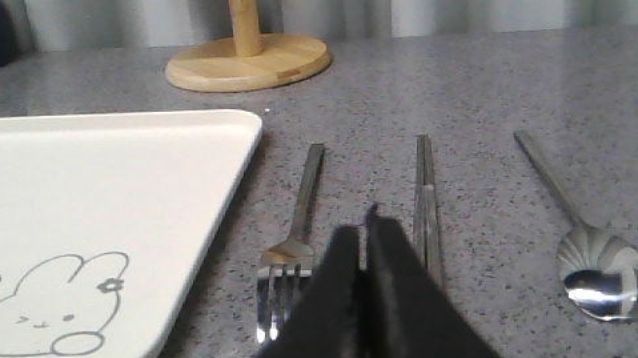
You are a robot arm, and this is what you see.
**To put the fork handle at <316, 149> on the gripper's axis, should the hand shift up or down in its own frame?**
down

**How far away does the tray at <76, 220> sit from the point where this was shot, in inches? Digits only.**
14.0

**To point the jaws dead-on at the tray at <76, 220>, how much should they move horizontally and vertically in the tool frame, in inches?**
6.1 to the left / 4.7 down

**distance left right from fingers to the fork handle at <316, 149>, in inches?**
1.2 to the left

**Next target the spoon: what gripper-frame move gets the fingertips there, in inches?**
3.9 to the right / 3.8 down / 5.3 forward

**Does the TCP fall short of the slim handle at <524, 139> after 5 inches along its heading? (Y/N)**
Y

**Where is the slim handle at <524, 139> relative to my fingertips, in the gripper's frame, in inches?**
4.0 to the right / 4.1 down / 11.2 forward

